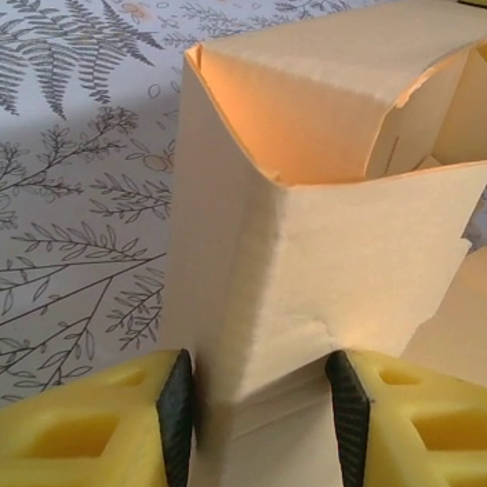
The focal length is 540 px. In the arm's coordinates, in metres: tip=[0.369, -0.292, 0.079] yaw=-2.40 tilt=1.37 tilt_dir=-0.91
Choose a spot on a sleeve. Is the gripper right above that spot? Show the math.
Sleeve: pixel (317, 220)
Spot straight below the gripper: (263, 375)
Gap right in the picture ≈ -0.008 m (measured in the arm's xy plane; from this camera angle, the point appears right of the landing spot)
Gap up in the picture ≈ -0.001 m
Picture right, in the arm's axes = (cos(yaw), sin(yaw)) = (cos(-2.40), sin(-2.40)) = (-0.737, -0.675)
Picture up, in the arm's axes = (-sin(yaw), cos(yaw)) = (0.675, -0.737)
Move = gap right × picture right + gap up × picture up = -0.008 × (-0.737, -0.675) + (-0.001) × (0.675, -0.737) = (0.005, 0.006) m
New position = tip + move = (0.369, -0.292) + (0.005, 0.006) = (0.374, -0.286) m
Distance to move = √(0.005² + 0.006²) = 0.008 m
Lined up (within 0.02 m)? 0.008 < 0.02, so yes
